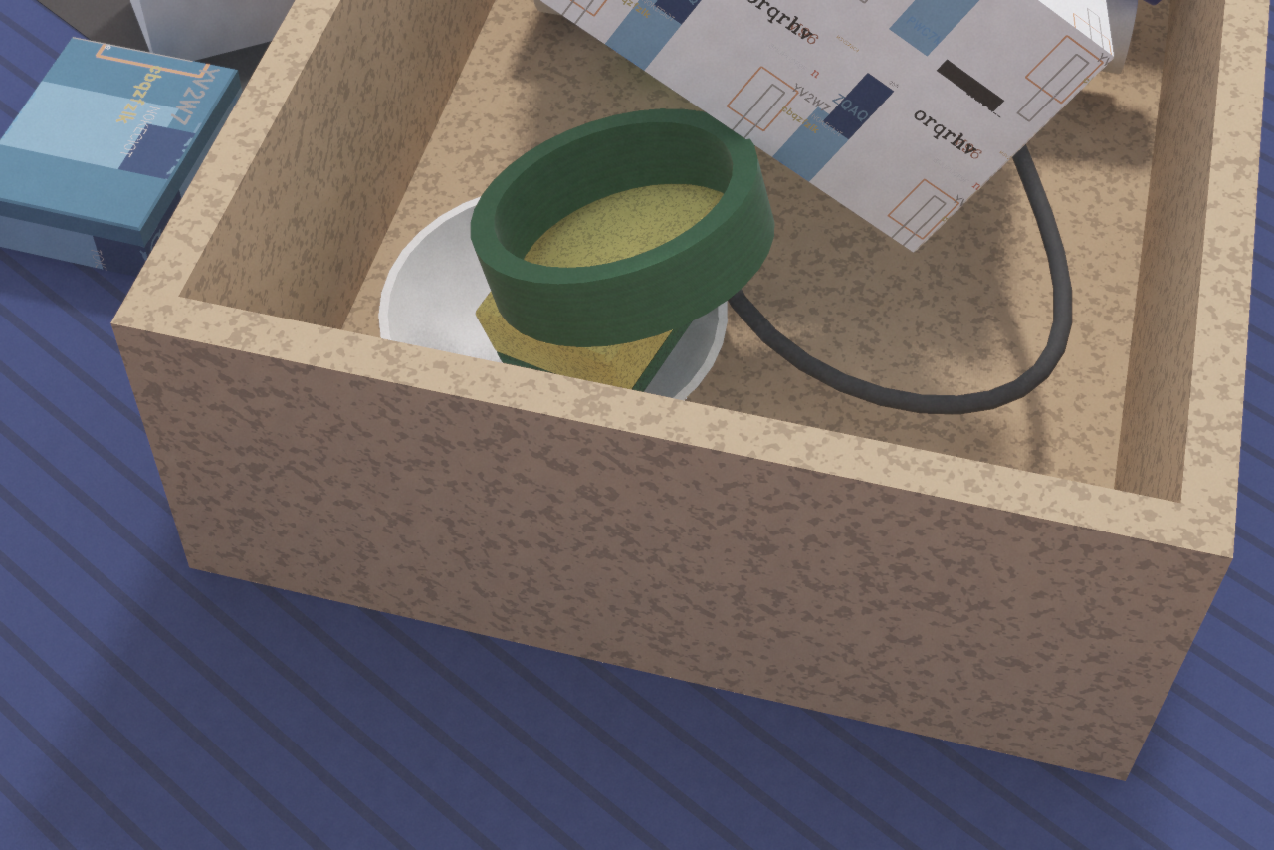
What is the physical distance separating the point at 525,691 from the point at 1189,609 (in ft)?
0.67

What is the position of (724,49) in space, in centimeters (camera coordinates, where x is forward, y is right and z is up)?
(54.8, 2.6, 11.2)

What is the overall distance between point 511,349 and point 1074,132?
0.26m

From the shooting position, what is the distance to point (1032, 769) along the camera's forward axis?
555mm

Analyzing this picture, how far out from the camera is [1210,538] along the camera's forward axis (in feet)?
1.51

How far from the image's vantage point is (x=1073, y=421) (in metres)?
0.63

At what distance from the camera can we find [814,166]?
570 mm

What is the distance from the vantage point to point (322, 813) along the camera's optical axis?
54.3 centimetres

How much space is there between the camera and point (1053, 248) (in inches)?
24.54

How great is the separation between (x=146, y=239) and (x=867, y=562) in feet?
0.99

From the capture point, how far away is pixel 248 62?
74.4cm

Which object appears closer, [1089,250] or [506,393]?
[506,393]

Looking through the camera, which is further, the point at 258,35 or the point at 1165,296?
the point at 258,35

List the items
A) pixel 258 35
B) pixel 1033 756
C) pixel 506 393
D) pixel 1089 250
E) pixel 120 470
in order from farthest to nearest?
1. pixel 258 35
2. pixel 1089 250
3. pixel 120 470
4. pixel 1033 756
5. pixel 506 393

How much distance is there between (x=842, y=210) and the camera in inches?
27.28

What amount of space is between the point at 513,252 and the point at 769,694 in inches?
6.32

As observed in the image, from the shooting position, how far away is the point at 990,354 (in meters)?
0.65

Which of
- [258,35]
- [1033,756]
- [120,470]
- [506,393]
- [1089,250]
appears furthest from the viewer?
[258,35]

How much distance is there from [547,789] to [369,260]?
0.22 m

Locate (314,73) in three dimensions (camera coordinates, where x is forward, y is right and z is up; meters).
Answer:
(0.574, -0.101, 0.110)

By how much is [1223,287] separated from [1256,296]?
173 millimetres

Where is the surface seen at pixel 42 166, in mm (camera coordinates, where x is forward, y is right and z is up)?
(667, -215, 94)

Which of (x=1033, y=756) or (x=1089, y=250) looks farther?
(x=1089, y=250)
